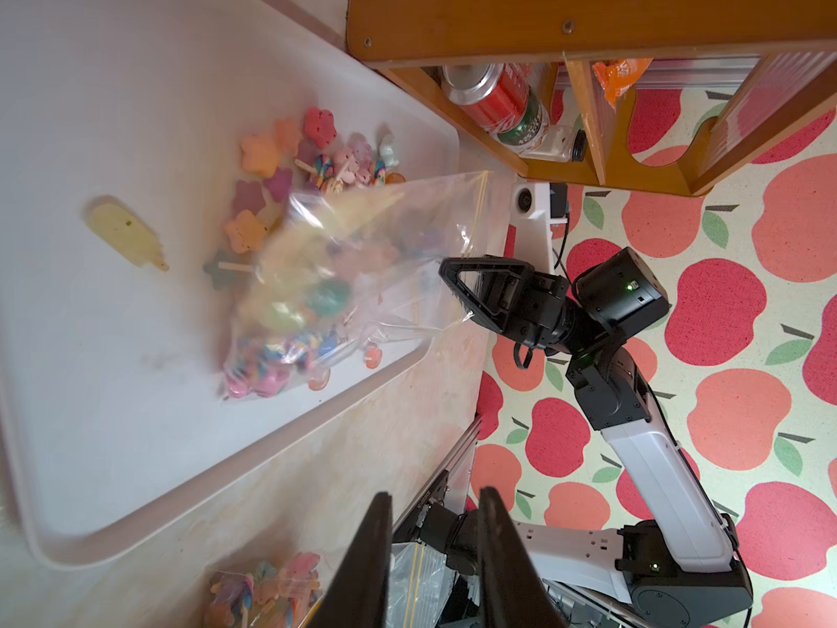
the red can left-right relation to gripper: right
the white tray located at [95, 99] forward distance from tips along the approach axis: 0.102 m
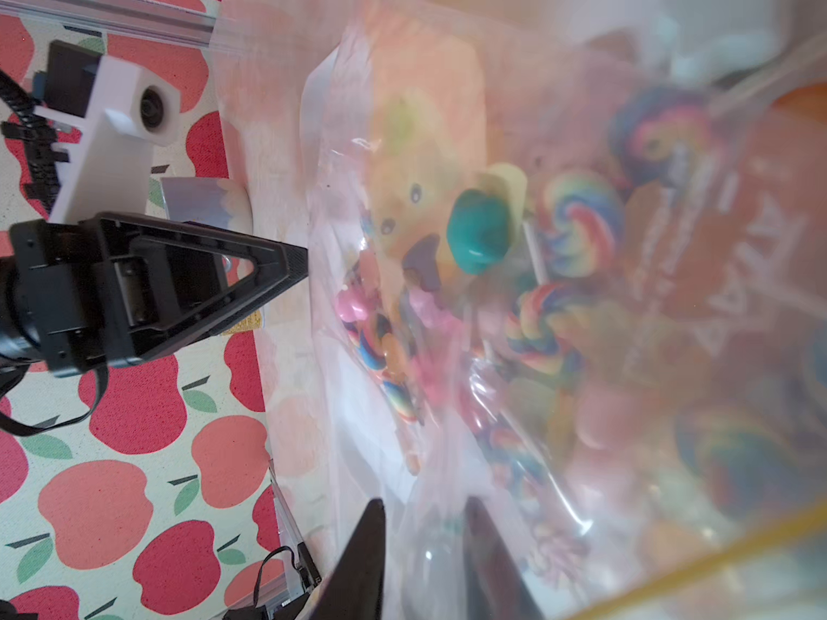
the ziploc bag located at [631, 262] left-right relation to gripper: right
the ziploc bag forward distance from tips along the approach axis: 0.023 m
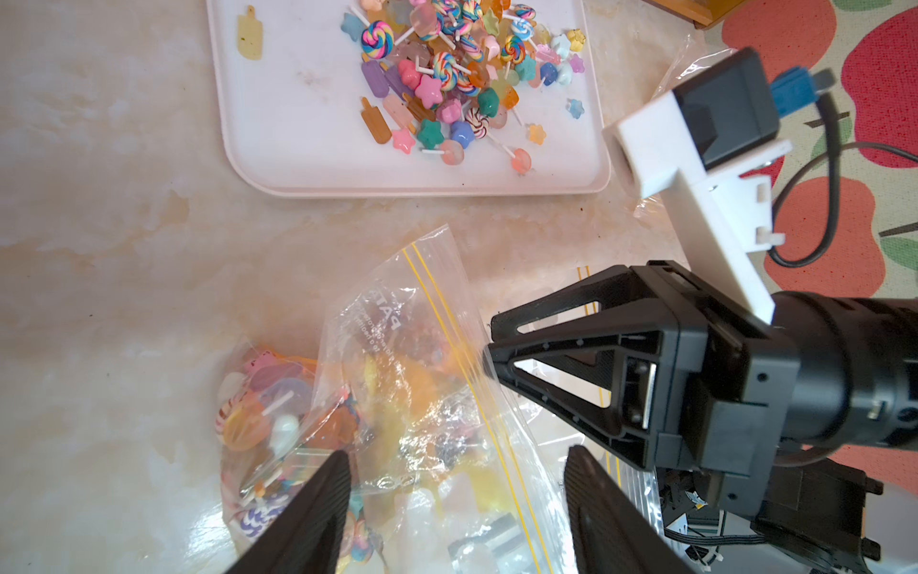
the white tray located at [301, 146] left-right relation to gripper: left
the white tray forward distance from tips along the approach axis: 0.198 m
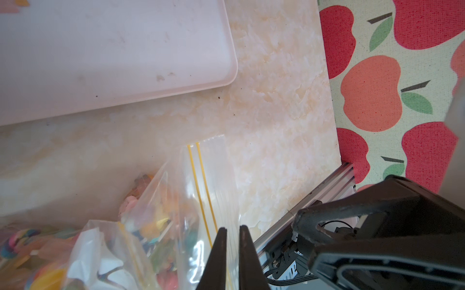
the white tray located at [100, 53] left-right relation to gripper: left
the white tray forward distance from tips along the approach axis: 0.143 m
